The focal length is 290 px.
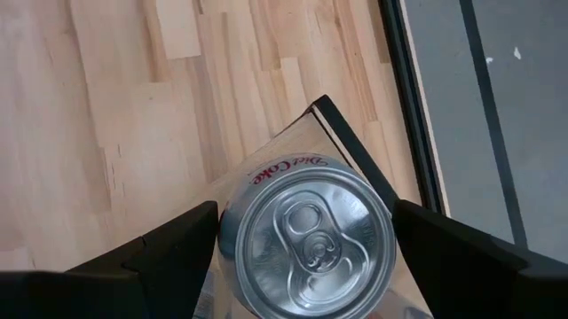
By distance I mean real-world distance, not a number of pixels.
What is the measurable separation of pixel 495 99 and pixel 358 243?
176.4cm

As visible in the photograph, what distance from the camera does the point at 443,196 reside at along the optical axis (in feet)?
1.275

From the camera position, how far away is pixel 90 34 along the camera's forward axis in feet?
1.091

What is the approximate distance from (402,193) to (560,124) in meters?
1.753

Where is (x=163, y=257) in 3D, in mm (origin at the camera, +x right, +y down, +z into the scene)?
(-28, 23, 67)

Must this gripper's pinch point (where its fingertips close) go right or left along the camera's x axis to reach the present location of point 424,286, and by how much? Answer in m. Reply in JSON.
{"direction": "right", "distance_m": 0.034}

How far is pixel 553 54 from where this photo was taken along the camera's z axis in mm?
1535

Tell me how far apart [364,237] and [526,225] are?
72.89 inches

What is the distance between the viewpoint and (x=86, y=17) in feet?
1.091

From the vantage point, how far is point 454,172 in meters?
1.382

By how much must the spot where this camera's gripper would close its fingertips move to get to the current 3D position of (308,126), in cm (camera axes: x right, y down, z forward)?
(1.0, -4.5, 11.0)

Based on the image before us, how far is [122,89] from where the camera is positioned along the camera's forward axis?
1.102 ft

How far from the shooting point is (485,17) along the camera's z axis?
1.472m

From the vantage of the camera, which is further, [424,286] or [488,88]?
[488,88]

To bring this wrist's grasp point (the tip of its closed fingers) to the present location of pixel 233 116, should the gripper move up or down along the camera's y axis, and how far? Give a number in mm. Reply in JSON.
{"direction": "up", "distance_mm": 74}

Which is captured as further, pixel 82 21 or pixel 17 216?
pixel 82 21

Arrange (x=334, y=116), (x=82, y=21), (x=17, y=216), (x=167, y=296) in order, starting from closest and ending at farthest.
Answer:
(x=167, y=296), (x=334, y=116), (x=17, y=216), (x=82, y=21)

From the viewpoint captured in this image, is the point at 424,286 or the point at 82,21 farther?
the point at 82,21

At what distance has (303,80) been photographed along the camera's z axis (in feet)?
1.232

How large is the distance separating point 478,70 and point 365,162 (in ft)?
5.372

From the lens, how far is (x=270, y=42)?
1.214 ft

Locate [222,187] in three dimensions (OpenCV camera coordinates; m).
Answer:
(-0.043, 0.019, 0.208)

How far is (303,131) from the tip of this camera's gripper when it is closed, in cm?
11.7

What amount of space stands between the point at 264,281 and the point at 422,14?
1.671 meters

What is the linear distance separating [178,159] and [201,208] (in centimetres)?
26.5

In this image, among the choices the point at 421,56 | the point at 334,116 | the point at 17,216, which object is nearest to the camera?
the point at 334,116

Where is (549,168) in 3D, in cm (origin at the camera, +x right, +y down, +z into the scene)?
(140.9, 3.8, 149.2)
